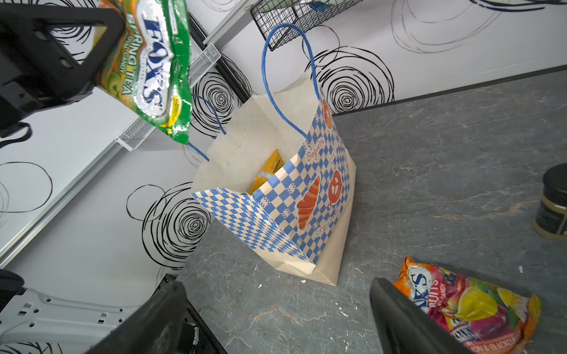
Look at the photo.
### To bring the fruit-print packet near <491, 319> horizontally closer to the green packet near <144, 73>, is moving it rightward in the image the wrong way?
yes

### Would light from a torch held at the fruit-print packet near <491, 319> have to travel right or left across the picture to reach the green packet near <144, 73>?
left

